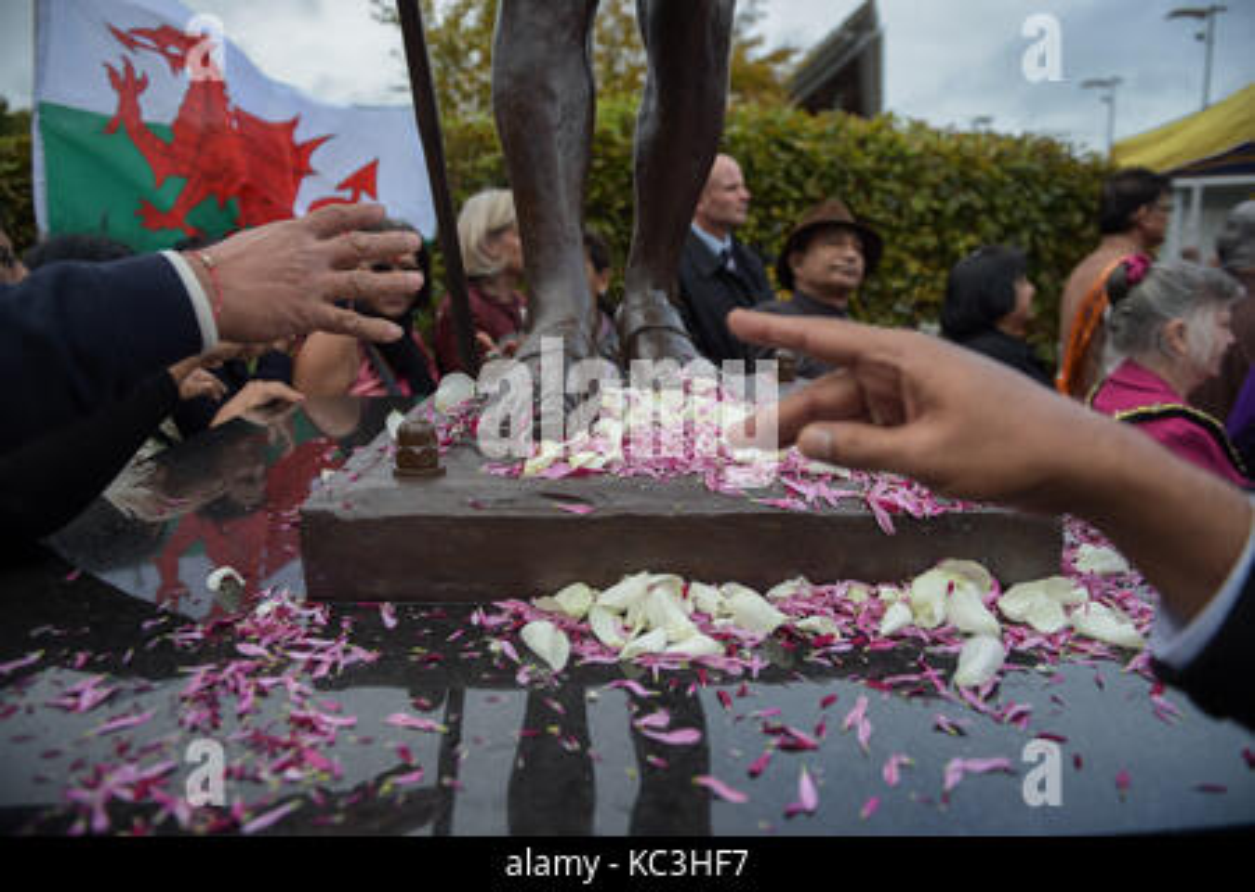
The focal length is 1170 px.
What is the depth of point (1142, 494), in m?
1.070
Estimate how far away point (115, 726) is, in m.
1.272
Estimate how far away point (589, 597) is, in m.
1.454
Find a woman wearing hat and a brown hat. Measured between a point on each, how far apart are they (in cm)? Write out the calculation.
Woman wearing hat: pixel (824, 268), depth ≈ 308.5 cm
Brown hat: pixel (821, 221), depth ≈ 305.3 cm
Gap in the image plane ≈ 11.9 cm
Depth gap = 308.5 - 305.3 = 3.2 cm
Distance = √(gap in the image plane² + depth gap²) = √(11.9² + 3.2²) = 12.3 cm
